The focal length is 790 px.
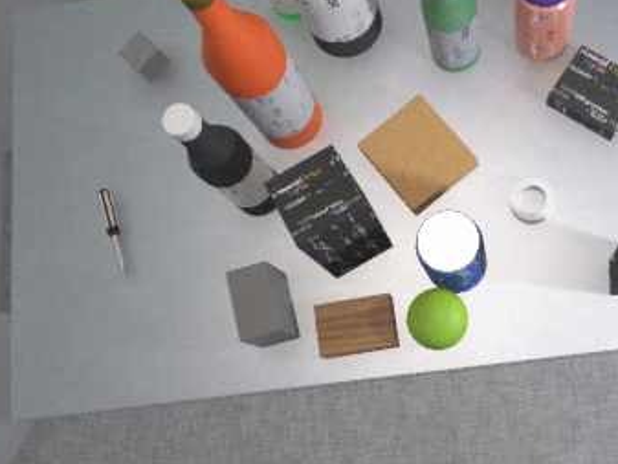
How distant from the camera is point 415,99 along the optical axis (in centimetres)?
89.3

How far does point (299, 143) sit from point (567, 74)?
0.317 metres

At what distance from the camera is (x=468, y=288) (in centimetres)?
83.8

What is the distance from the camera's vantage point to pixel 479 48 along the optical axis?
902 millimetres

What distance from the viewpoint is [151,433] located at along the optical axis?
1680 mm

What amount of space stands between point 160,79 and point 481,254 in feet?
1.569

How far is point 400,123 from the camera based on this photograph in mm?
891

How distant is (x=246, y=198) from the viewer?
34.26 inches

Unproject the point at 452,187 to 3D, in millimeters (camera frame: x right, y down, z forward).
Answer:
(163, -51, 886)

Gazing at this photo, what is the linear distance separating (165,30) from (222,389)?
0.455 metres

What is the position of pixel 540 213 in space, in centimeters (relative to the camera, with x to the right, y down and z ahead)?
(25.2, -2.0, 83.5)

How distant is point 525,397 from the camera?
4.935 ft

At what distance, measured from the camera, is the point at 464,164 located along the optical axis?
861 millimetres
